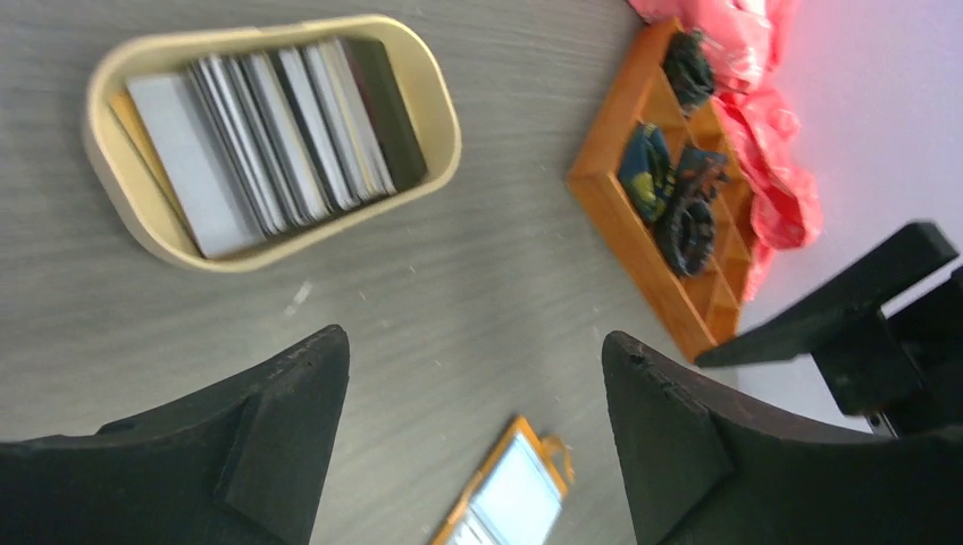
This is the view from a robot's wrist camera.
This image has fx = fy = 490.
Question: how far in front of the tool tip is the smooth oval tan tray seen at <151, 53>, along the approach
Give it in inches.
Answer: 4.8

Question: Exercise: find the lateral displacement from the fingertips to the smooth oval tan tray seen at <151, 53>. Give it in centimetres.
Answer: left 13.7

